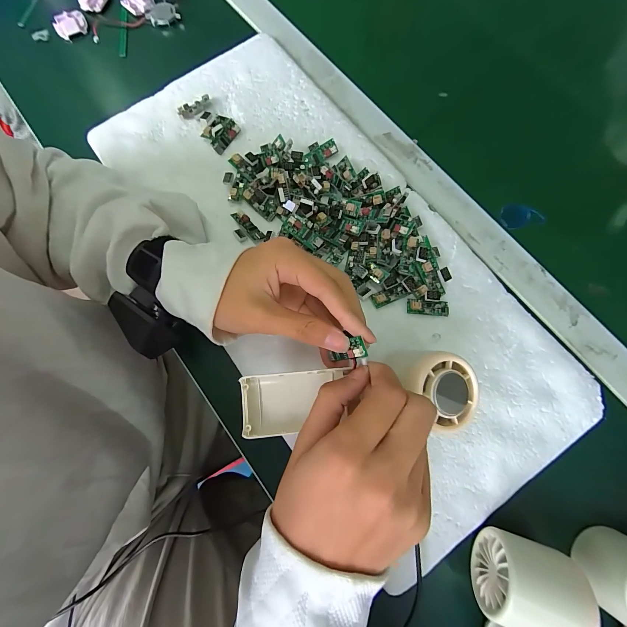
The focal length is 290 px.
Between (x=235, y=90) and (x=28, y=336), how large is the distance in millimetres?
324

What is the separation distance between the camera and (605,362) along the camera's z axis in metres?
0.27

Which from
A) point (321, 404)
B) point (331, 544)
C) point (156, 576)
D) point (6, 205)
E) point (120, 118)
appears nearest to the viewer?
point (331, 544)

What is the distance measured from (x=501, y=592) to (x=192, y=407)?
363 mm

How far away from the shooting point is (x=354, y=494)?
142 mm

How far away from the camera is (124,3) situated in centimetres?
38.0

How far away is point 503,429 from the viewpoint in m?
0.25

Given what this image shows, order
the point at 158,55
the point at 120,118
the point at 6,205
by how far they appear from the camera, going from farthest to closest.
the point at 158,55 > the point at 120,118 > the point at 6,205

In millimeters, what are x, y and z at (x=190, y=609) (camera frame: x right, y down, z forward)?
(-108, 259, 256)

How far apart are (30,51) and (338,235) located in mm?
493

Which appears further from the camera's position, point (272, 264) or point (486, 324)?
point (486, 324)

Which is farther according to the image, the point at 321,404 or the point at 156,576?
the point at 156,576

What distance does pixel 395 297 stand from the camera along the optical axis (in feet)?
0.90

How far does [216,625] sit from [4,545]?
17.8cm

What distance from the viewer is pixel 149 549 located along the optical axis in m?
0.30

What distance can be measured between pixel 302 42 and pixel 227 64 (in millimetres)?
99

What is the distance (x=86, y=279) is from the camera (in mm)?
254

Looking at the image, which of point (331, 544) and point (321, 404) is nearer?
point (331, 544)

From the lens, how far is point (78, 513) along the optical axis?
20.7 centimetres

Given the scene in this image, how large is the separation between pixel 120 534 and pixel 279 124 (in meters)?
0.44

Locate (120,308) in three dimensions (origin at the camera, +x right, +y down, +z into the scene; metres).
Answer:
(-0.163, -0.004, 0.247)

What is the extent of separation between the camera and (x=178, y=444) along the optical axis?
376 mm

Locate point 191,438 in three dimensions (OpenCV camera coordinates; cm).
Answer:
(-16.1, 16.5, 38.6)
